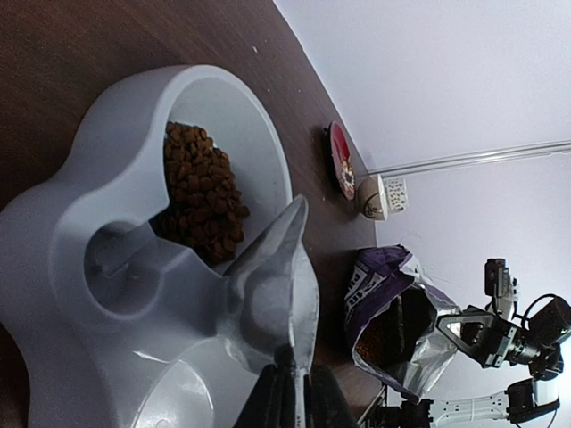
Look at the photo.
farther from camera (pixel [241, 165] vs pixel [447, 234]):
pixel [447, 234]
estimated depth of pixel [357, 207] (millimetres):
716
pixel [500, 167]/pixel [57, 80] closer to camera:
pixel [57, 80]
range pixel [57, 80] to pixel [357, 207] (millimetres):
668
lens-to-pixel [371, 78] distance (millimetres):
629
pixel [400, 384] camera distance (millimetres):
357
pixel [371, 78] distance from pixel [400, 384] (millimetres):
622
